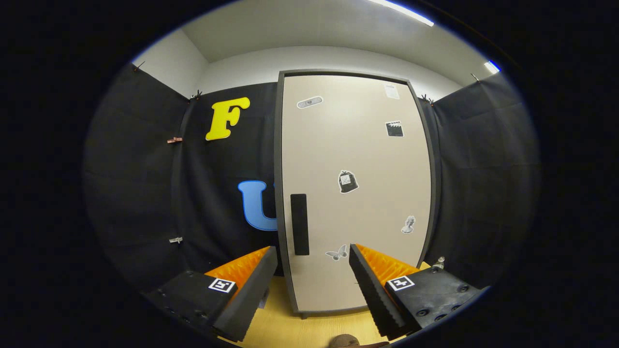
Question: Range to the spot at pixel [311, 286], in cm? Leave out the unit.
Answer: 31.5

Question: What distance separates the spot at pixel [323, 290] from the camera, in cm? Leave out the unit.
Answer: 31.6

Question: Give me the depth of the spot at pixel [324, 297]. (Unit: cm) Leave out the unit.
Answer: 31.6

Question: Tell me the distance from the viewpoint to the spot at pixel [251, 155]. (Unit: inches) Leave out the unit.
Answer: 31.5

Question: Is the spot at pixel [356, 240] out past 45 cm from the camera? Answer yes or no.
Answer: no

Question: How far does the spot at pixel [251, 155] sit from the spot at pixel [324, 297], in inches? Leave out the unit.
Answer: 31.3

